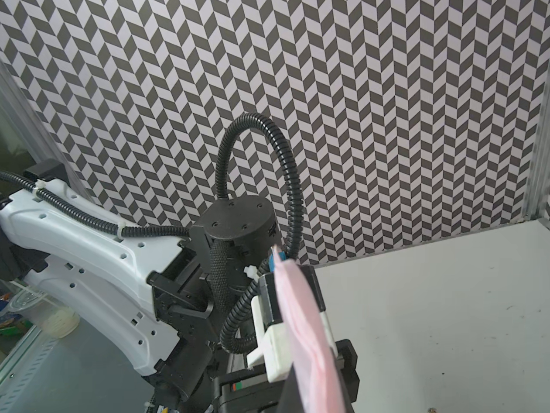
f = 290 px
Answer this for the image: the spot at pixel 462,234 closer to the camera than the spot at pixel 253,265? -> no
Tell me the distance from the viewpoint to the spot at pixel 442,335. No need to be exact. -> 49 centimeters
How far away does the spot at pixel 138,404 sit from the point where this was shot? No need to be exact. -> 56 centimeters
